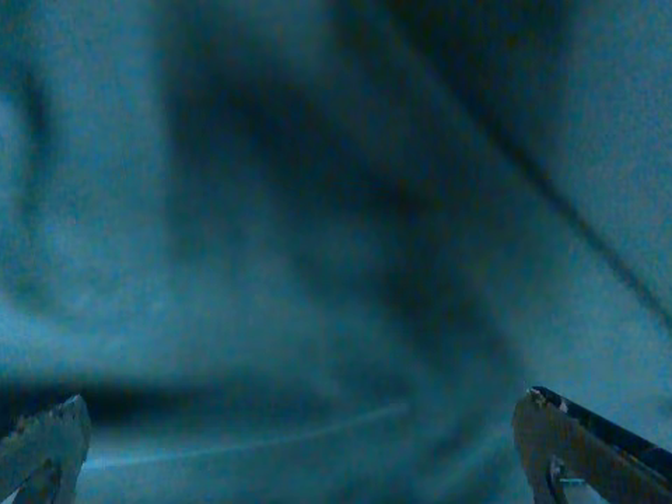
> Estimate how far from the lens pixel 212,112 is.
About 167mm
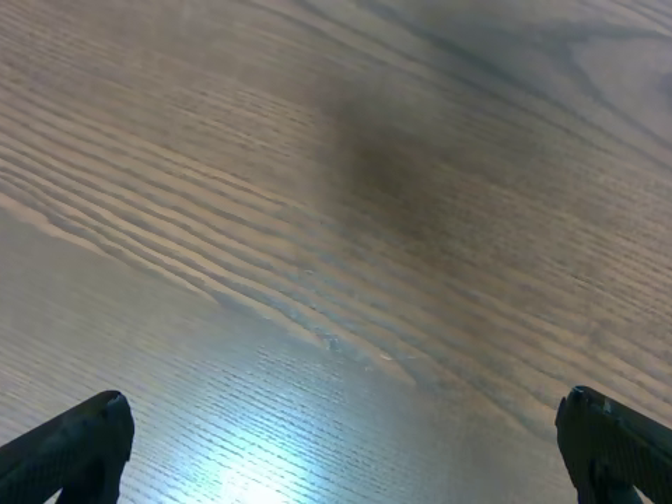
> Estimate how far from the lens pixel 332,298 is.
About 296mm
